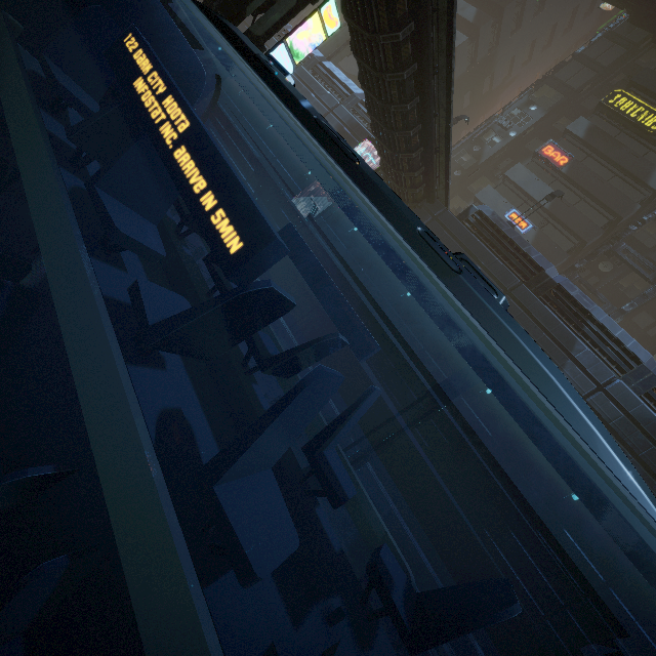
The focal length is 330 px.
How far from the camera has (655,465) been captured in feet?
44.8

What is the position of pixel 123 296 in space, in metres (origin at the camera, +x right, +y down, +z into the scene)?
(-1.41, -0.22, 2.27)

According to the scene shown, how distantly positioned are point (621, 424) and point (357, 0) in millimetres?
19303

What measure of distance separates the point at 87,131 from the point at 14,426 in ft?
8.62

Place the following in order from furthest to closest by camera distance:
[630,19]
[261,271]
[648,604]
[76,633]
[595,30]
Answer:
[595,30], [630,19], [648,604], [76,633], [261,271]

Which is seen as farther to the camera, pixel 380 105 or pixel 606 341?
pixel 606 341

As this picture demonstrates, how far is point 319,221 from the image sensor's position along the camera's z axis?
71.9 ft

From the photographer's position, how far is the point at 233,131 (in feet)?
87.6

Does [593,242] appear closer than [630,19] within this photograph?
Yes

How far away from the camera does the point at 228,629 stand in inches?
55.7

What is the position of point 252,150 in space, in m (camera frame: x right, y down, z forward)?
(-5.86, -13.83, 25.50)

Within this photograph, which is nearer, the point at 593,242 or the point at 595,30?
the point at 593,242

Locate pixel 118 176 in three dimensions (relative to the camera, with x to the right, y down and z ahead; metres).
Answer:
(-1.45, -1.04, 2.27)

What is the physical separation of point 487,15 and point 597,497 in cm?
5072

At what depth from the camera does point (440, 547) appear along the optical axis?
15.6 meters

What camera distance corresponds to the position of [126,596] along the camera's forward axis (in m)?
2.88

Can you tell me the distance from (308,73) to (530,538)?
32.9 meters

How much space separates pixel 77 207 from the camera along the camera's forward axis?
2.47 m

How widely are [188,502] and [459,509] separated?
56.8 feet

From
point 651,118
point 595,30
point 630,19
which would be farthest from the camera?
point 595,30

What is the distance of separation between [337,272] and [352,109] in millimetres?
13047

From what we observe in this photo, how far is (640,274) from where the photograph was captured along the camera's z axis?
2469cm

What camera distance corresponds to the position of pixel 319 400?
66.4 inches
